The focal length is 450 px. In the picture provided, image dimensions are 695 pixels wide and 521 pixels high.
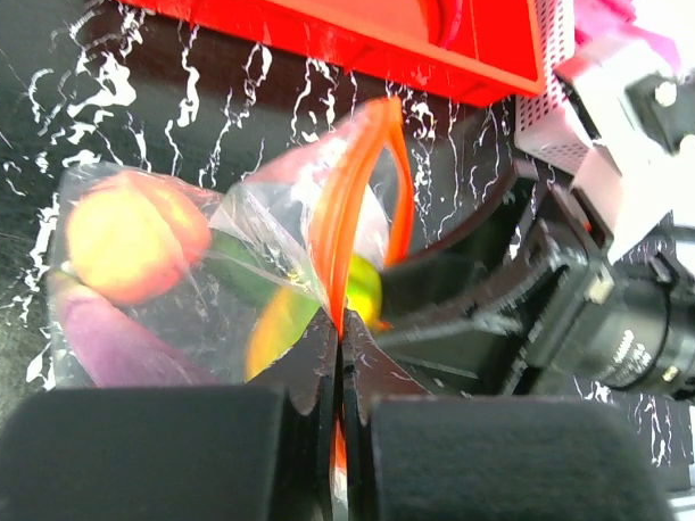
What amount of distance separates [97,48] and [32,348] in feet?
0.713

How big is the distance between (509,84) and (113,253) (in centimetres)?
39.9

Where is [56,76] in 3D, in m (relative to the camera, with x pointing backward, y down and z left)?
(-0.307, -0.128, 0.203)

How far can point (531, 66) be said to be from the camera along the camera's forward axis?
47.9 centimetres

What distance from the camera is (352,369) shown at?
9.4 centimetres

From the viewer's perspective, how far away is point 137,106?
33.2 centimetres

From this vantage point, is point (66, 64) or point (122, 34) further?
point (122, 34)

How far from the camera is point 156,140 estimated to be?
0.336 metres

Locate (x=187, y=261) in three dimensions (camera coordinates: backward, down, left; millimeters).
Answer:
(-294, 0, 106)

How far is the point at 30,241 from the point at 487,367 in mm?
288

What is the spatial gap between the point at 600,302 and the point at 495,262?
2.81 inches

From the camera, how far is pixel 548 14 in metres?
0.503

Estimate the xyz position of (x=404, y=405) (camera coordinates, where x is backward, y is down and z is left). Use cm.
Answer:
(-3.4, 1.1, -0.4)

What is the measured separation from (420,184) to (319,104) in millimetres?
134

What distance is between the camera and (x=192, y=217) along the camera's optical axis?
309 mm

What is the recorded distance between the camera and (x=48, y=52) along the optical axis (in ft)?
1.006

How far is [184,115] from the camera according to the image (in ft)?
1.149

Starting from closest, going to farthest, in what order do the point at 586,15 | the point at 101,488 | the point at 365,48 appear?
the point at 101,488 < the point at 365,48 < the point at 586,15

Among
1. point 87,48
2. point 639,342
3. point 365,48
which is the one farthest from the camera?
point 365,48

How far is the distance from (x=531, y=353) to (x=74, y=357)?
0.272m

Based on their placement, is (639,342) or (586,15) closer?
(639,342)

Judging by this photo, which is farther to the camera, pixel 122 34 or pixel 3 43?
pixel 122 34

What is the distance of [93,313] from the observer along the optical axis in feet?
0.883
